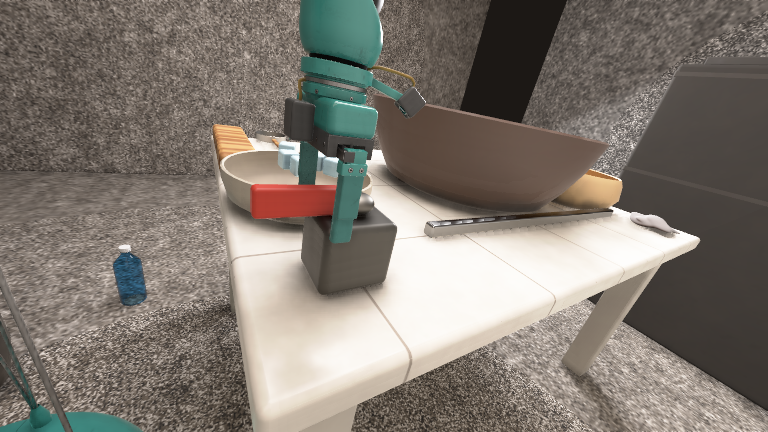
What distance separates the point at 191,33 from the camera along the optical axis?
6.967 ft

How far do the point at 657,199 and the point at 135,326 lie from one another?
2607mm

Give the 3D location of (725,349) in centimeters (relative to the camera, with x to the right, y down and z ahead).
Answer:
(171.0, 66.9, 138.9)

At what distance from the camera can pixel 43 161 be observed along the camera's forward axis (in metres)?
2.020

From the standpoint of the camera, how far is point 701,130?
1421 millimetres

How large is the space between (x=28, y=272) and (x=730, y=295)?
127.91 inches

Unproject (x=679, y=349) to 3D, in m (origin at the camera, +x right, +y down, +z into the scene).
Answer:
(1.626, 0.735, 1.526)

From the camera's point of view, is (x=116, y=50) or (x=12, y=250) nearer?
(x=12, y=250)

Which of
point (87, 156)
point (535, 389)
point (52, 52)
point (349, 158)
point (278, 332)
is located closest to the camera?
point (349, 158)

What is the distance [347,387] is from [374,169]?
0.805m

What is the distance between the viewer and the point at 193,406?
85.9cm

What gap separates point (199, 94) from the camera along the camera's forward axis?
2305 mm

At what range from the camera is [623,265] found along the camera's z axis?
0.630 meters

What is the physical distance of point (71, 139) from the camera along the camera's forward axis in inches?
80.44

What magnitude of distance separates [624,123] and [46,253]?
143.47 inches

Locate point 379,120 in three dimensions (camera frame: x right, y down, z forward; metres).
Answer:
(-0.013, -0.279, 0.811)

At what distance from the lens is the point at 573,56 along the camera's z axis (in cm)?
238.9

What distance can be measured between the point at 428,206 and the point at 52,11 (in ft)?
9.041

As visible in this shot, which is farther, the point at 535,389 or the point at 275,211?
the point at 535,389

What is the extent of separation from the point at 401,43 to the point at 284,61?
1.270m

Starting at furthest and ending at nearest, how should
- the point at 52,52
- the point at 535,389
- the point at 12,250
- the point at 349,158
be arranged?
1. the point at 52,52
2. the point at 12,250
3. the point at 535,389
4. the point at 349,158

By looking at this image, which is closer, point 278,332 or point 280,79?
point 278,332

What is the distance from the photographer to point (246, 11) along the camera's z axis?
7.316 ft
